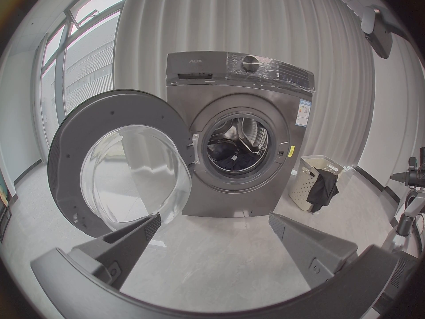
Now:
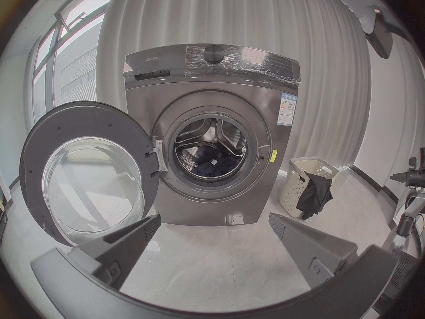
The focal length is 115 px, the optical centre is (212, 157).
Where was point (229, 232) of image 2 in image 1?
[247, 222]
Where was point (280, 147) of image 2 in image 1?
[297, 143]
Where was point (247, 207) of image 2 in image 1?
[265, 198]
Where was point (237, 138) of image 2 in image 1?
[254, 137]
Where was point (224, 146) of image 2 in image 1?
[242, 143]
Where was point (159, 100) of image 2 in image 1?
[200, 98]
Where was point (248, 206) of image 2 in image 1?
[266, 197]
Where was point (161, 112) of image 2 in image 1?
[201, 110]
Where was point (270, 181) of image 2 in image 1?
[286, 174]
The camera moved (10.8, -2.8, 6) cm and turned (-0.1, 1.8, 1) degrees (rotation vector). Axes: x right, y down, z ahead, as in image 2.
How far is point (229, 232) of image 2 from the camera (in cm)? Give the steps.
In image 1: (247, 222)
Lens distortion: too large to triangulate
Depth: about 59.8 cm
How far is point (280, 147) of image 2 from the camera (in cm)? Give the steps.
In image 1: (297, 143)
Lens distortion: too large to triangulate
Depth: about 39.9 cm
